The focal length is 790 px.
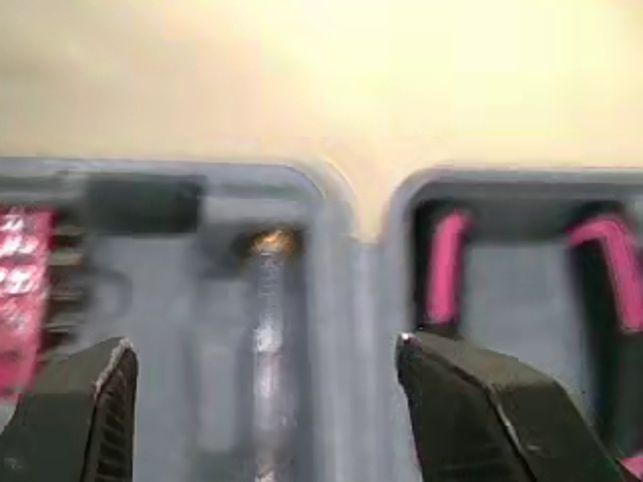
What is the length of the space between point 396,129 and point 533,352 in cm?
6.9

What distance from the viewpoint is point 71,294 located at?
0.184m

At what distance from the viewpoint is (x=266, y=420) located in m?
0.182

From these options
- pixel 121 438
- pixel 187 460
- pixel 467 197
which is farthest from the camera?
pixel 467 197

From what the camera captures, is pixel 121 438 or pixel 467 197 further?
pixel 467 197

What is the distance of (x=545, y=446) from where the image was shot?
7.1 cm

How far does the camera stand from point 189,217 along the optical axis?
7.71 inches

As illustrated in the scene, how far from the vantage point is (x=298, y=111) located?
0.220m

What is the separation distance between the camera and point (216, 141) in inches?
8.37

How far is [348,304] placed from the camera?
18.8cm

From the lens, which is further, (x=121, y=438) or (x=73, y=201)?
(x=73, y=201)

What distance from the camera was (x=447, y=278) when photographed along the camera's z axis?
0.194m

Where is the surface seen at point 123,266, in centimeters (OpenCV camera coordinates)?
(-4.9, 0.6, 19.2)

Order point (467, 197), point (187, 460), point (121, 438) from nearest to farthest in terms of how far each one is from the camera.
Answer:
point (121, 438) → point (187, 460) → point (467, 197)

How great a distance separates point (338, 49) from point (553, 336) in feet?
0.318

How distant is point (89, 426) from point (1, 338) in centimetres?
11.4

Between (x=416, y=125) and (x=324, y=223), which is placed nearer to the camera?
(x=324, y=223)

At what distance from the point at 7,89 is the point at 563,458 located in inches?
7.23

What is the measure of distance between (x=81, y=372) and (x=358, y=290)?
113mm

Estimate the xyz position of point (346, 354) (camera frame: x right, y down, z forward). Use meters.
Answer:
(0.005, 0.026, 0.184)

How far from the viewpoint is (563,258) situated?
20.9 centimetres

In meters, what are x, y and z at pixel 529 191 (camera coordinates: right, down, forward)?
(0.051, -0.012, 0.207)

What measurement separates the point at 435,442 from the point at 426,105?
148mm
